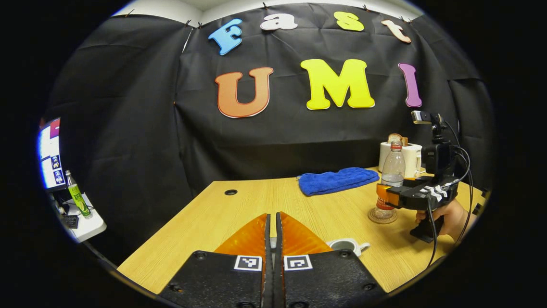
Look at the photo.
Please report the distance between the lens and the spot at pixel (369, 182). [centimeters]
About 51.8 centimeters.
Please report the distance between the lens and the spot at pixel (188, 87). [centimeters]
About 70.8 centimeters.
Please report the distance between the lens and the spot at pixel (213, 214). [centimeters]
About 41.1 centimeters.
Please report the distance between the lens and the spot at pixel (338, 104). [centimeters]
About 62.7 centimeters.
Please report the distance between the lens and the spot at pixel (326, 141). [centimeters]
About 65.7 centimeters.
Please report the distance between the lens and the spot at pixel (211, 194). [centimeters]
About 56.4 centimeters.
